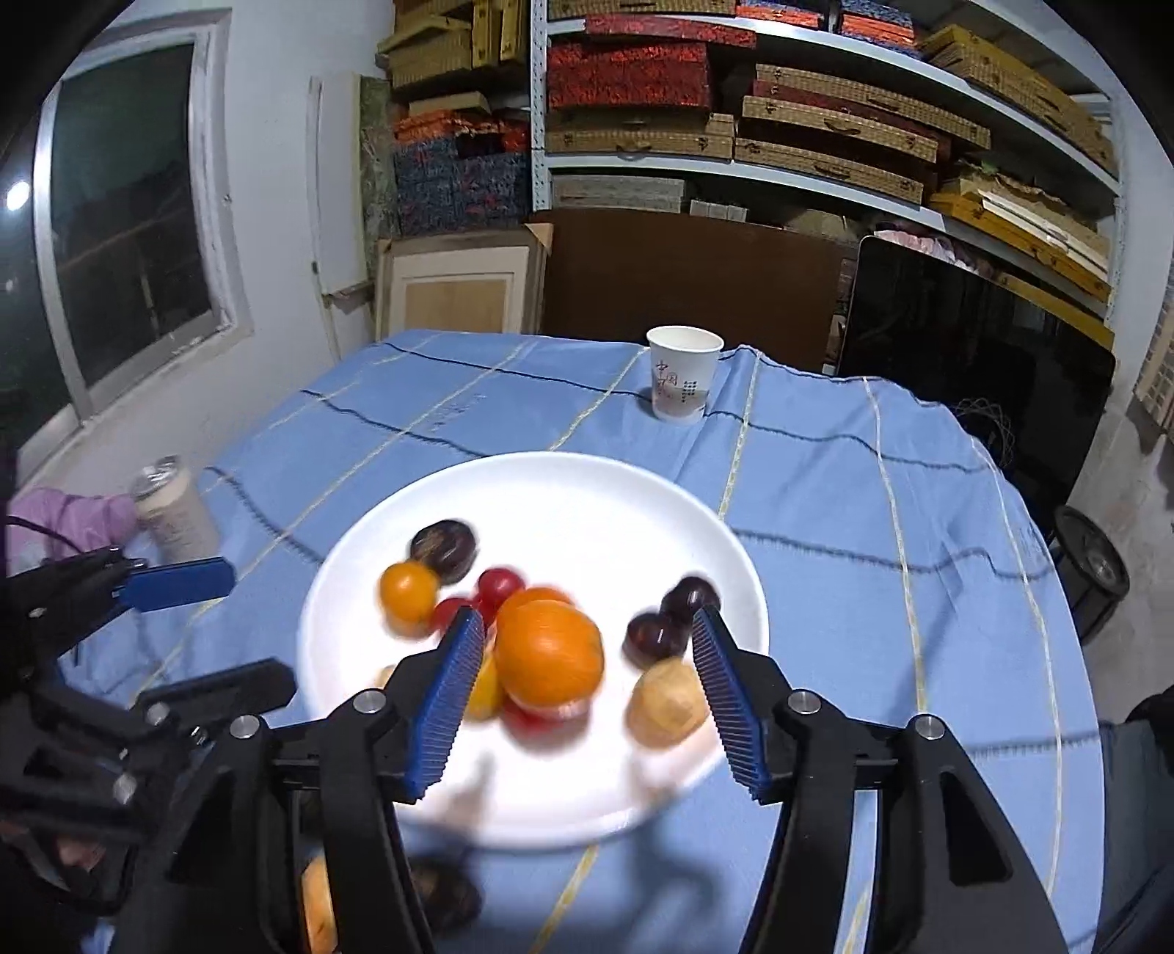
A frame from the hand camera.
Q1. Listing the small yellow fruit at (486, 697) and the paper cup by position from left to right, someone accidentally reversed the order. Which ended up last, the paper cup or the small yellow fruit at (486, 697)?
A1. the small yellow fruit

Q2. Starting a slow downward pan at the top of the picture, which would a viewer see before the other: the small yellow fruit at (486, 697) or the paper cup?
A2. the paper cup

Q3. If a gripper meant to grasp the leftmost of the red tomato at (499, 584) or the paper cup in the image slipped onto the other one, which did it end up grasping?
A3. the paper cup

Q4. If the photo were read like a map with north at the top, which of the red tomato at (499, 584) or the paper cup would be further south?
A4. the red tomato

